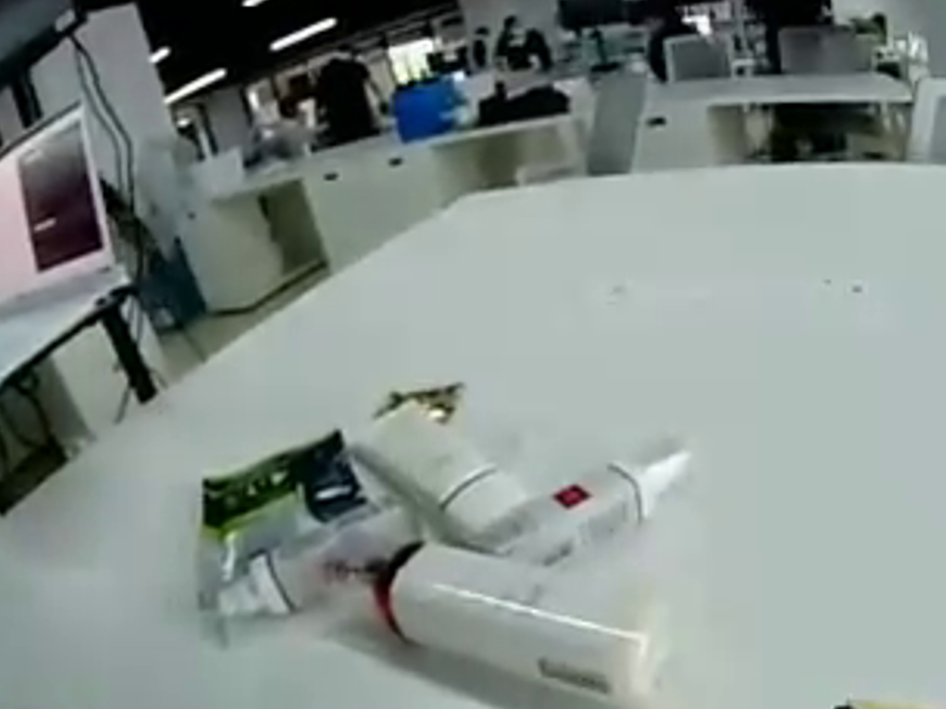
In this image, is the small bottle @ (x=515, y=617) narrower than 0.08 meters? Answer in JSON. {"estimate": true}
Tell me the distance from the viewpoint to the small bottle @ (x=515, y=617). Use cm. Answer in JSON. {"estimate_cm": 25.6}
